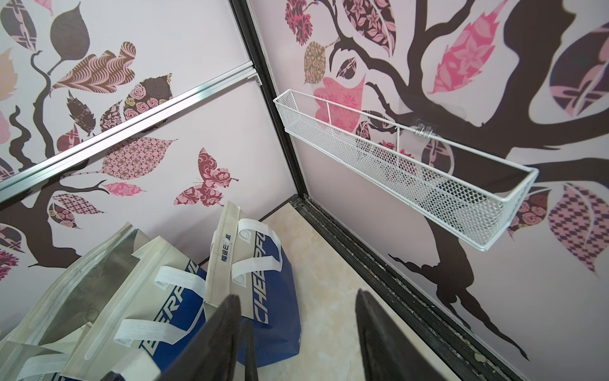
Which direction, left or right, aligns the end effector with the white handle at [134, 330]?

left

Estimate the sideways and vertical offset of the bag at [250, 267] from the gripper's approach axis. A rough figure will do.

8 centimetres left; 20 centimetres down

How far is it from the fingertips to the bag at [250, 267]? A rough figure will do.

31 centimetres

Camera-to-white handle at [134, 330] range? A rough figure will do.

34 centimetres

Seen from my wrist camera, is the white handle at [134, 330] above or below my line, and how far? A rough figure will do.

26 centimetres down

